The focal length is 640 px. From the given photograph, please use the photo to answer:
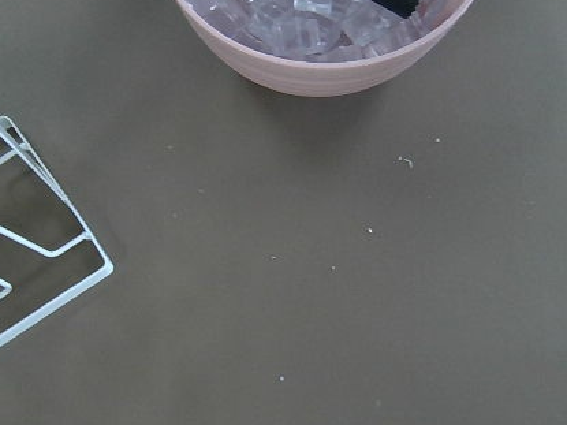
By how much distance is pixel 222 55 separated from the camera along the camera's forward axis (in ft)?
1.250

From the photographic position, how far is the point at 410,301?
0.399m

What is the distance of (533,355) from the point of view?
38.8 cm

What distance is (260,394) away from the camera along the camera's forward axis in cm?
38.0

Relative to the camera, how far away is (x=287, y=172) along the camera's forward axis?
0.428 metres

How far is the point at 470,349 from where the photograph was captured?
0.389 meters

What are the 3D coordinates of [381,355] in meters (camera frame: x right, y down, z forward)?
(0.061, 0.089, 0.388)

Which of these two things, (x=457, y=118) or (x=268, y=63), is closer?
(x=268, y=63)

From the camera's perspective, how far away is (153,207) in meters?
0.420

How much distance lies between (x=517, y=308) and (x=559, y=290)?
0.030 m

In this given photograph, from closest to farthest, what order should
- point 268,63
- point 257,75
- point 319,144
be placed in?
1. point 268,63
2. point 257,75
3. point 319,144

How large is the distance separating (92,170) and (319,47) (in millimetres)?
169

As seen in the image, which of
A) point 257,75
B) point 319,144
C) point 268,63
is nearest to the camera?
point 268,63

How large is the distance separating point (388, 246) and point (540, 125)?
13.8 centimetres

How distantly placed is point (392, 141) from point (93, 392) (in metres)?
0.253

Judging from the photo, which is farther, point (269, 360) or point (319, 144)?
point (319, 144)

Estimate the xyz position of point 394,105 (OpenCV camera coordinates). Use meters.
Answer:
(0.076, -0.073, 0.445)

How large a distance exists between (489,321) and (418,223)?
3.02 inches

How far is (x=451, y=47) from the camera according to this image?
460mm

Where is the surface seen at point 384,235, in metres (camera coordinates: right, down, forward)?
(0.066, 0.015, 0.414)

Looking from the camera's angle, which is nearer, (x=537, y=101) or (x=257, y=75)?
(x=257, y=75)

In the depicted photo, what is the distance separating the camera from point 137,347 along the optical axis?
38.9 cm

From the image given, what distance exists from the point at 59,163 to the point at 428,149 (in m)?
0.248
